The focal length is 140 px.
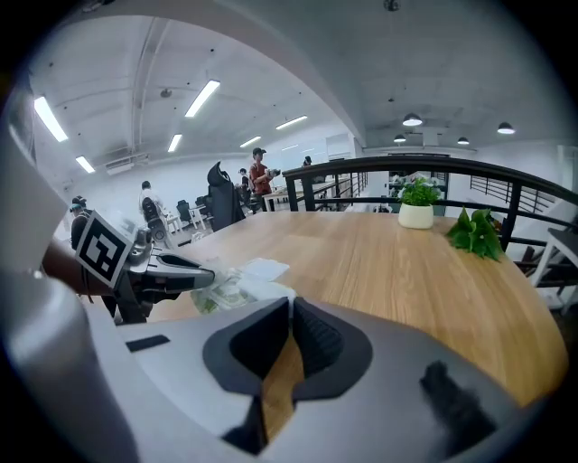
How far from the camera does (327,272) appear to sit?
0.938ft

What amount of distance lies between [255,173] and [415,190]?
2.46m

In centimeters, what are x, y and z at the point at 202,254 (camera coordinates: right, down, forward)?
(-35.3, 9.1, 48.8)

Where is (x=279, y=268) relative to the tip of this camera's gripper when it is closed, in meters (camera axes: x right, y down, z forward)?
(-0.014, 0.014, 0.138)

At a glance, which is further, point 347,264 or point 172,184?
point 172,184

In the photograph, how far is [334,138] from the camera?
14.462ft

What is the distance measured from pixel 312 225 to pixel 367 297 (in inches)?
15.23

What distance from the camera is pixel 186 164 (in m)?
4.35

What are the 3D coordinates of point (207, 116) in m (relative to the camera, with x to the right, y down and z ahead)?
(-2.669, -3.679, 3.171)

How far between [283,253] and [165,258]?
0.937 feet

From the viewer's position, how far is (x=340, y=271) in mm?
280

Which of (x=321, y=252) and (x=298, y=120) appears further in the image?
(x=298, y=120)

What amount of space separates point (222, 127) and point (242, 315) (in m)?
6.28

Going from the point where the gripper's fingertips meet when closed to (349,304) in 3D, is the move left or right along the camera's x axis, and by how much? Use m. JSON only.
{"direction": "right", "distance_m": 0.103}

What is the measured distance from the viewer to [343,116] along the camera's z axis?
234.2cm

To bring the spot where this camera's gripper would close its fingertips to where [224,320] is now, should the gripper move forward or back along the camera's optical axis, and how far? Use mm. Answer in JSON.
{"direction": "back", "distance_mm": 41}

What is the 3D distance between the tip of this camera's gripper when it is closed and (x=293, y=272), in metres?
0.20

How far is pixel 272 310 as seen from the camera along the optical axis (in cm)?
8.4

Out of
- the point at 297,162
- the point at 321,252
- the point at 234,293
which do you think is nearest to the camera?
the point at 234,293

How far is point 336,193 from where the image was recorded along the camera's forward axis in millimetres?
2085

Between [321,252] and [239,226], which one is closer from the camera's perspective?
[321,252]

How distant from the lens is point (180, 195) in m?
4.38

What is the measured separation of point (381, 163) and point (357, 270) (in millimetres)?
658

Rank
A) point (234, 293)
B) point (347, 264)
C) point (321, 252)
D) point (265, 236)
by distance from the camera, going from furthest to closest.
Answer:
point (265, 236), point (321, 252), point (347, 264), point (234, 293)

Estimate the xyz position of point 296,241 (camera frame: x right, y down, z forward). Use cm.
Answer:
(1.9, 3.4, 45.2)

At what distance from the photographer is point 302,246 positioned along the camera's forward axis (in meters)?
0.42

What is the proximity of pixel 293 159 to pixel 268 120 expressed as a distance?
1.85 m
